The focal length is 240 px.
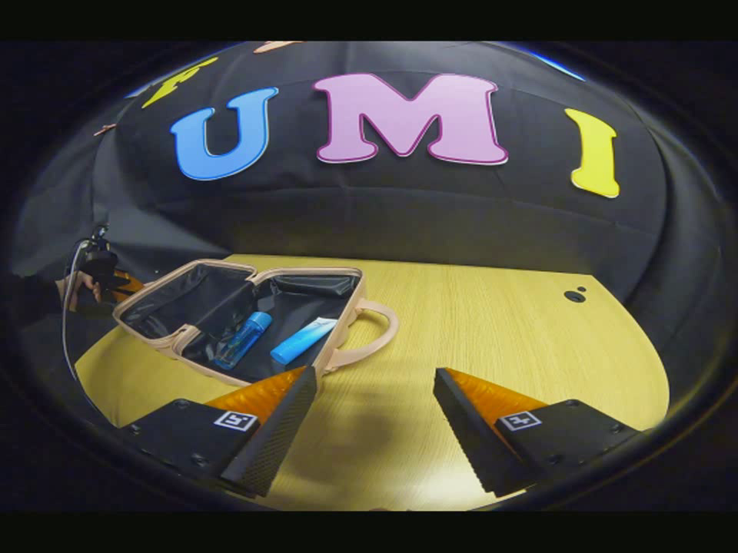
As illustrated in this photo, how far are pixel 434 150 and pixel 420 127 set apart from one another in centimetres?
6.4

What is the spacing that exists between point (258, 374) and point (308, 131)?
51.3cm

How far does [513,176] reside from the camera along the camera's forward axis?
1.169 ft

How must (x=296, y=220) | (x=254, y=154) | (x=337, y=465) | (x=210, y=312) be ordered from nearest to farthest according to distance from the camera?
(x=337, y=465)
(x=210, y=312)
(x=254, y=154)
(x=296, y=220)

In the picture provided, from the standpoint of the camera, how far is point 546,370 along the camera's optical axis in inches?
9.37

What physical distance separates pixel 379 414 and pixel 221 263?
51.4 centimetres

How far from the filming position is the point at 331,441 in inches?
7.25

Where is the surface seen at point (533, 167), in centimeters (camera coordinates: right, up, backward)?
(34.2, 27.2, -32.5)

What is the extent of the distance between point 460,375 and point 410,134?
17.40 inches

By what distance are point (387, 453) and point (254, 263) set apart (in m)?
0.63

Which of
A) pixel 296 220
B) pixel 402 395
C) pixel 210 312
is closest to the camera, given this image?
pixel 402 395

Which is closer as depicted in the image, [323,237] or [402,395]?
[402,395]

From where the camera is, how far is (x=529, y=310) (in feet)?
1.22

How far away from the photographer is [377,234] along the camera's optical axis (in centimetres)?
54.0

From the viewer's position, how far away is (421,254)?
558mm

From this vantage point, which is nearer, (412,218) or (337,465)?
(337,465)

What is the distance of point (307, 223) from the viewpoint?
0.55 meters

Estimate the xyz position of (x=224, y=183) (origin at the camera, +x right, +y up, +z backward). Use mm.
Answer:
(-384, 293, -474)

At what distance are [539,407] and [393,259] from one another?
0.53 meters

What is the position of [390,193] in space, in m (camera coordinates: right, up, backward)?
(0.045, 0.197, -0.453)

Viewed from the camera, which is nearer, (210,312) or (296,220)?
(210,312)

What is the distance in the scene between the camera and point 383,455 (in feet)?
0.54

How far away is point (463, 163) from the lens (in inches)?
14.57
